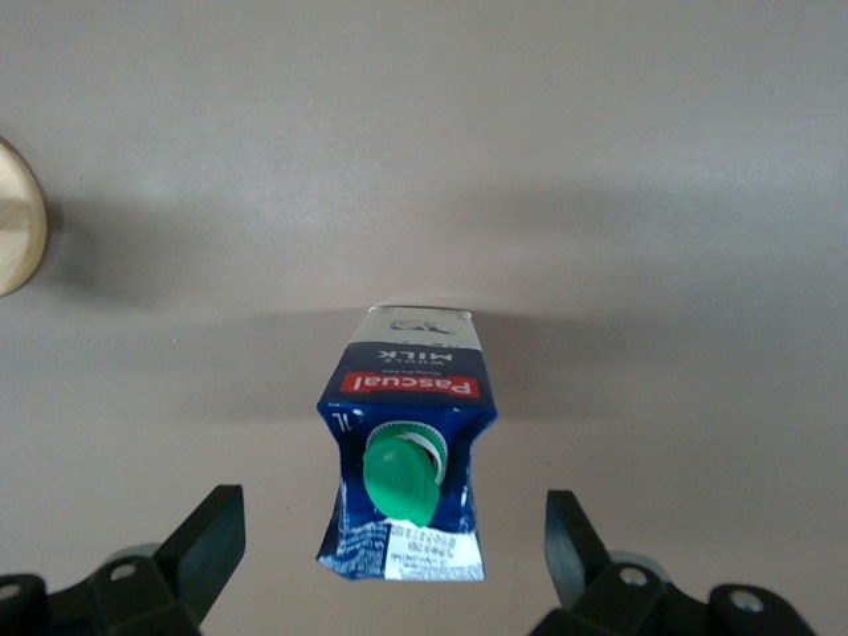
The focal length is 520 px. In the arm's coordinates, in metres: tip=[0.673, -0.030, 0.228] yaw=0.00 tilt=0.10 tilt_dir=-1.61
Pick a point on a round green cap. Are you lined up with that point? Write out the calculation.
Round green cap: at (399, 471)
Where the gripper would land: (399, 487)
Offset right in the image ≈ 0.000 m
Offset up in the image ≈ 0.006 m
Image right, in the arm's axes = (cos(yaw), sin(yaw)) = (cos(0.00), sin(0.00)) = (1.000, 0.000)
Image up, in the arm's axes = (-sin(yaw), cos(yaw)) = (0.000, 1.000)
Move = offset right × image right + offset up × image up = 0.000 × (1.000, 0.000) + 0.006 × (0.000, 1.000) = (0.000, 0.006) m
New position = tip + move = (0.673, -0.030) + (0.000, 0.006) = (0.673, -0.024) m
Distance to move = √(0.000² + 0.006²) = 0.006 m
Lined up (within 0.02 m)? 0.006 < 0.02, so yes
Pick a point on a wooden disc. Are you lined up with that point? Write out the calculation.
Wooden disc: at (21, 204)
Where the gripper would land: (399, 487)
Offset right in the image ≈ -0.273 m
Offset up in the image ≈ 0.113 m
Image right, in the arm's axes = (cos(yaw), sin(yaw)) = (cos(0.00), sin(0.00)) = (1.000, 0.000)
Image up, in the arm's axes = (-sin(yaw), cos(yaw)) = (0.000, 1.000)
Move = offset right × image right + offset up × image up = -0.273 × (1.000, 0.000) + 0.113 × (0.000, 1.000) = (-0.273, 0.113) m
New position = tip + move = (0.673, -0.030) + (-0.273, 0.113) = (0.400, 0.083) m
Distance to move = √((-0.273)² + 0.113²) = 0.295 m
Lined up (within 0.02 m)? 0.295 ≥ 0.02, so no
